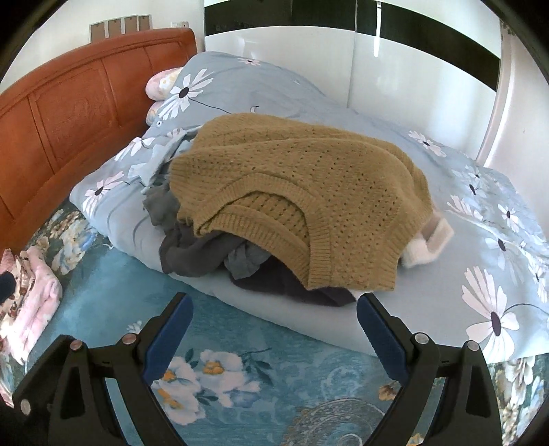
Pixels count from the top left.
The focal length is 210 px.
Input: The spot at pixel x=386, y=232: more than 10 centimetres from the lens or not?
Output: Yes.
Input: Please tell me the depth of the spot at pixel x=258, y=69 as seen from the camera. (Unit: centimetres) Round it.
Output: 65 centimetres.
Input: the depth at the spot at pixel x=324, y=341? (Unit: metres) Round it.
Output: 0.26 metres.
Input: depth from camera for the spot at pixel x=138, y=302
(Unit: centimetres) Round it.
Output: 31 centimetres.
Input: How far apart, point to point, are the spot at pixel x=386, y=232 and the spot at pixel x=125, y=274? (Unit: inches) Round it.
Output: 18 inches.
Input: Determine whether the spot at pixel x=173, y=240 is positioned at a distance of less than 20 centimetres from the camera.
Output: No.
